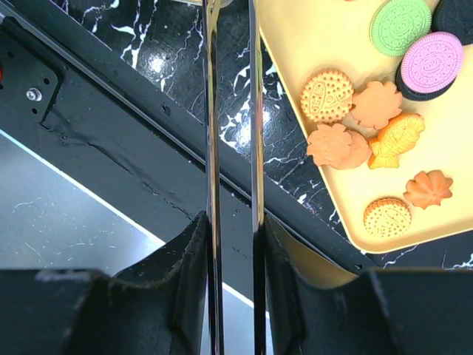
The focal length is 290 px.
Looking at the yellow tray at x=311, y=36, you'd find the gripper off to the left in this shot.
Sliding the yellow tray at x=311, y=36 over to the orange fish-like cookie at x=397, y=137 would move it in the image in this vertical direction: down.
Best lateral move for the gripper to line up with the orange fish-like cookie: right.
